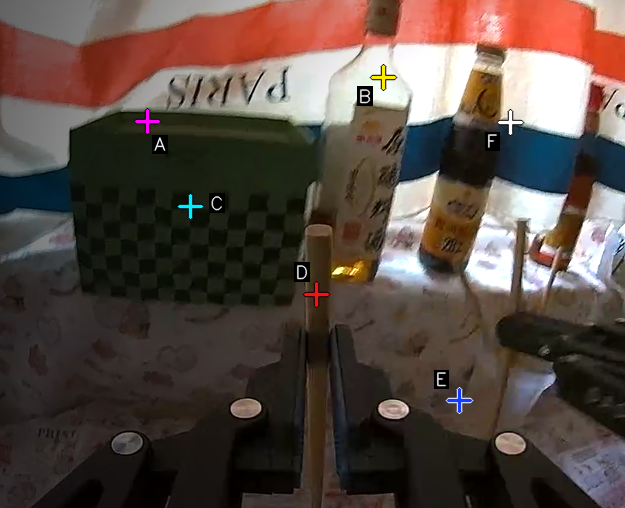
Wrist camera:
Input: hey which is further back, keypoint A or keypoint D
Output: keypoint A
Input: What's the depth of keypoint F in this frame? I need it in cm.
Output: 33.5
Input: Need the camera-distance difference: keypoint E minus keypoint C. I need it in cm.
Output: 16.6
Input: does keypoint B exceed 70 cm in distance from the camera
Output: No
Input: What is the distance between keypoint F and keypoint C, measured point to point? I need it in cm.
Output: 31.3
